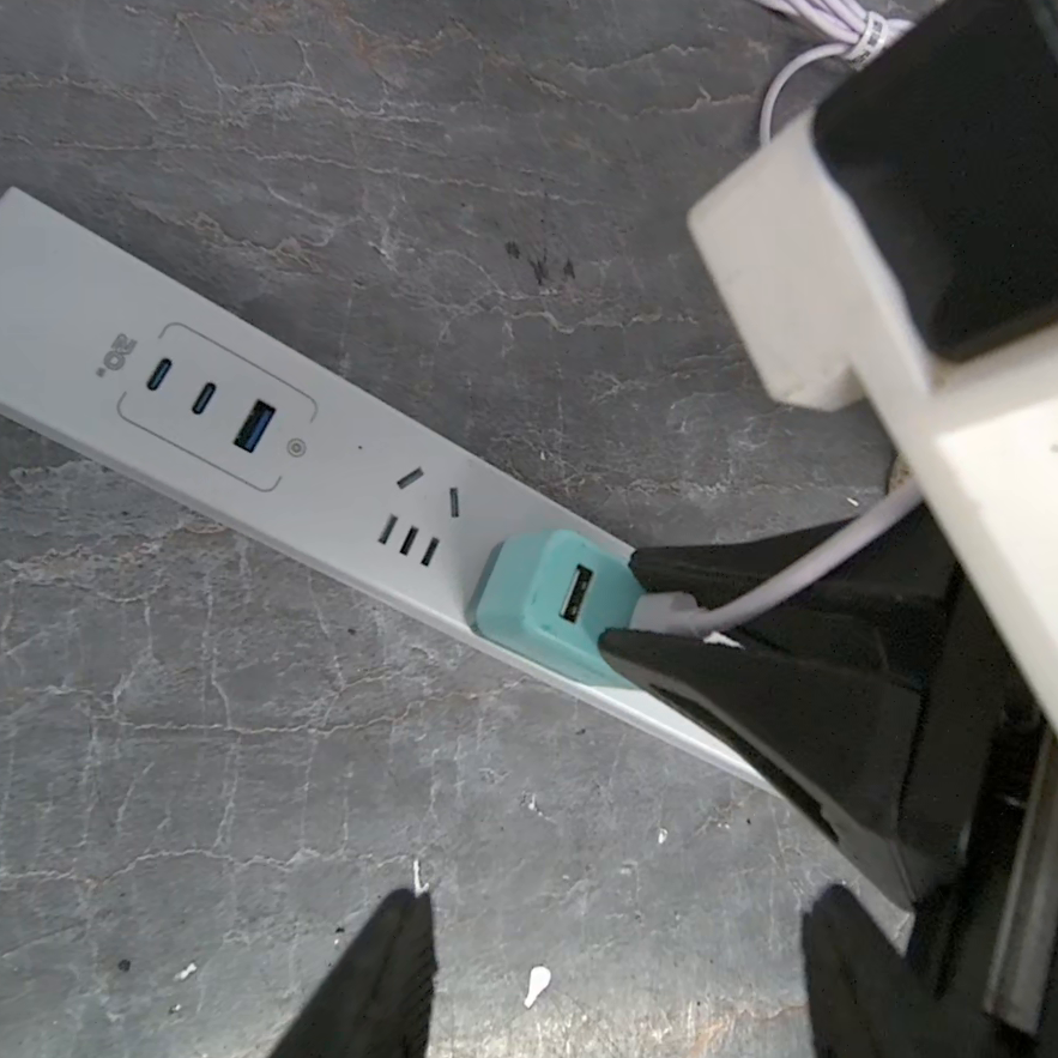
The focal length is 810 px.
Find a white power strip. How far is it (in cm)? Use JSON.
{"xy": [50, 330], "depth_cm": 18.7}
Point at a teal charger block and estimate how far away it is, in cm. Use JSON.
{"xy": [562, 588], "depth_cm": 18.8}
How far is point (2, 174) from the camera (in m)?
0.213
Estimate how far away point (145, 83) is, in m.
0.233
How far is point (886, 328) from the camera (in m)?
0.092
